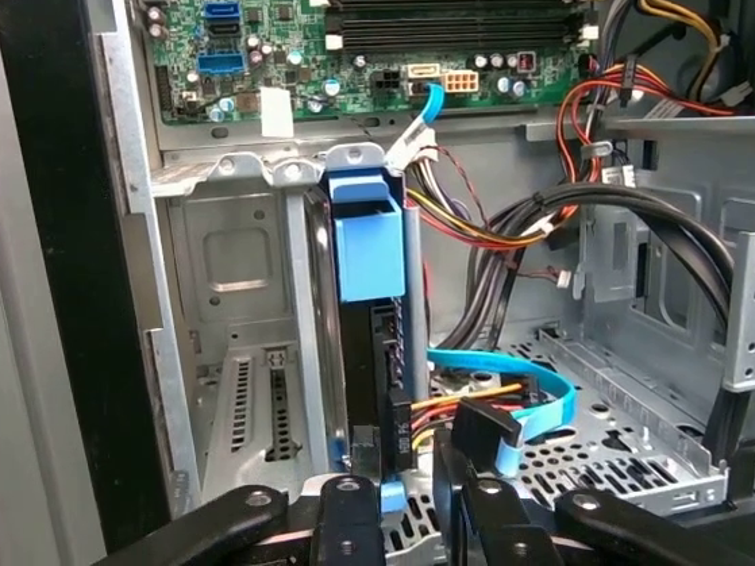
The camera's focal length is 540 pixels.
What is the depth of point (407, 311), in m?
0.179
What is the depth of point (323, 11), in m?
0.280
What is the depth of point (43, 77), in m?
0.122
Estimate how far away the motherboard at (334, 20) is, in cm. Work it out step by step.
Real span ≈ 23.4 cm
Endpoints: (145, 20), (592, 20)
Apparent span = 592 − 145 = 447 px
Distance = focal length × real span / apparent span = 540 × 23.4 / 447 = 28.3 cm
